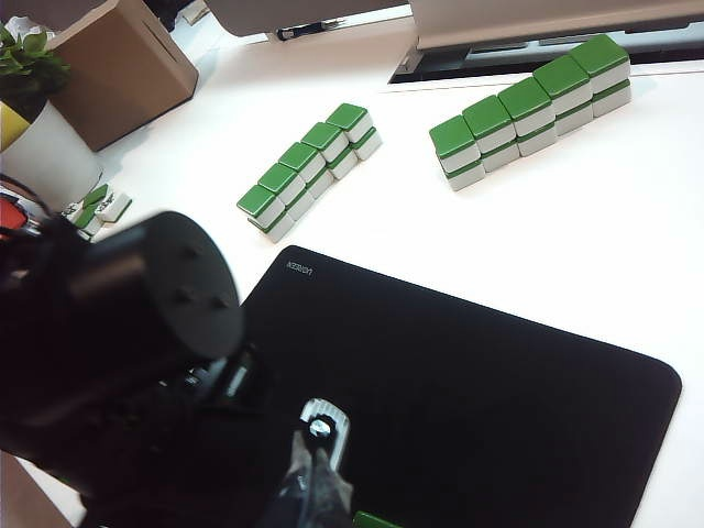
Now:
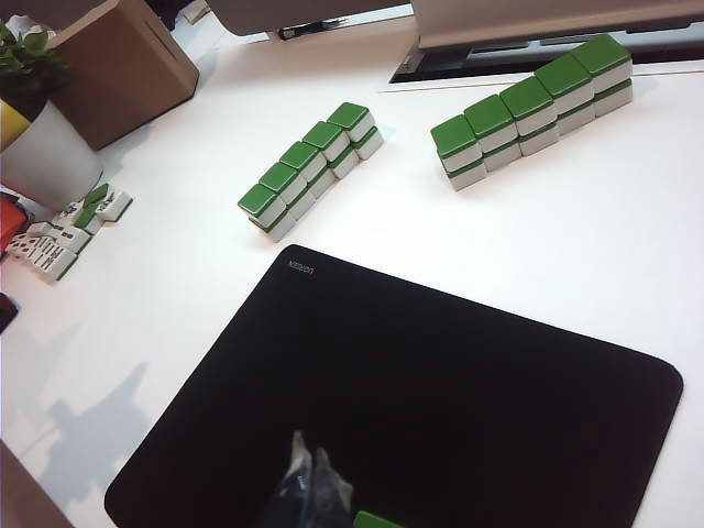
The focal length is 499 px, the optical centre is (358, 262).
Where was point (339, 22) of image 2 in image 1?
[338, 23]
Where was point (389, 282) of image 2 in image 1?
[388, 282]
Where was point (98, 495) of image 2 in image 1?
hidden
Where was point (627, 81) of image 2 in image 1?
[625, 82]
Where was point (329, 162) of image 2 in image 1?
[328, 162]
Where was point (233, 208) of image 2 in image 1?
[232, 209]
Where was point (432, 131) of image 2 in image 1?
[431, 132]
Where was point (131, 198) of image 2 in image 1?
[130, 199]
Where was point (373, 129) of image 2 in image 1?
[372, 129]
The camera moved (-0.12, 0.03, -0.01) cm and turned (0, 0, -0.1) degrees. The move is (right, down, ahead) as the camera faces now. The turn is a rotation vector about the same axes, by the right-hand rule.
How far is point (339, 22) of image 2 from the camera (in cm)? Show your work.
In image 1: (338, 23)
Lens distortion: small
Corrected for the turn = (338, 23) rotated by (0, 0, 0.1) degrees = (338, 23)
Disparity in x = 338 - 339 = -1 px, too small to triangulate
Estimated depth ~ 79.3 cm
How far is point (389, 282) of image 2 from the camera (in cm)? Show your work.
In image 1: (388, 282)
Lens distortion: small
Corrected for the turn = (388, 282) rotated by (0, 0, 0.1) degrees = (388, 282)
Disparity in x = 388 - 389 = -1 px, too small to triangulate
Estimated depth ~ 42.9 cm
